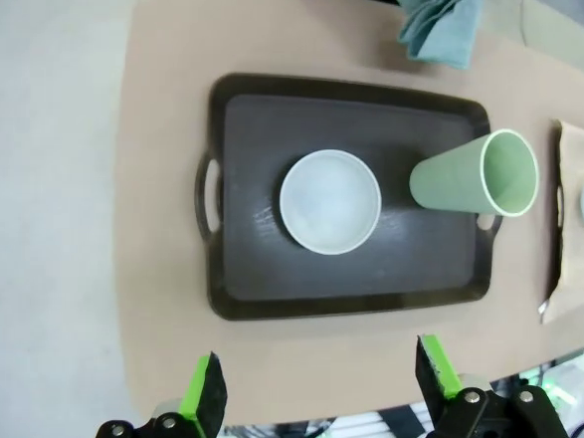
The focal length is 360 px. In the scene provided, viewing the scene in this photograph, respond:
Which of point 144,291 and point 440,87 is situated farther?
point 440,87

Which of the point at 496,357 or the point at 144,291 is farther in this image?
the point at 496,357

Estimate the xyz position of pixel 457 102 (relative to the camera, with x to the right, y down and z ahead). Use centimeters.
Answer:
(25.6, -18.2, 50.1)

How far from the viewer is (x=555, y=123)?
0.587 meters

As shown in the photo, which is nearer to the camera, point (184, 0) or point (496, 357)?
point (184, 0)

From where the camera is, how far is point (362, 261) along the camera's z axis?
48.3 centimetres

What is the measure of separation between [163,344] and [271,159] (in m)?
0.268

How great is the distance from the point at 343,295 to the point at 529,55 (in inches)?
24.65

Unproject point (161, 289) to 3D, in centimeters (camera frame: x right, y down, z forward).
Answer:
(-15.7, 8.4, 41.0)

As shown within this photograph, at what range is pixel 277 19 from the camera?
17.40 inches

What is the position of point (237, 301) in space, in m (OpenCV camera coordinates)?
(-0.068, 0.101, 0.435)

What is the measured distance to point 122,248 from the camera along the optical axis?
1.300 feet

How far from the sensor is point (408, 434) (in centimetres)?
68.0

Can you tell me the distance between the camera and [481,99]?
548 millimetres

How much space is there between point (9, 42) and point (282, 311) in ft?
3.959

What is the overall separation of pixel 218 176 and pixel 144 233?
0.367 ft

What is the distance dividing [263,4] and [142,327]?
0.451m

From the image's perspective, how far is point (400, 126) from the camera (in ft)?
1.617

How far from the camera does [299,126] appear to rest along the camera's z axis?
1.486ft

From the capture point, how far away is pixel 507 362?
1.891 feet

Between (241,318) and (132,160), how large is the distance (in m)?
0.230
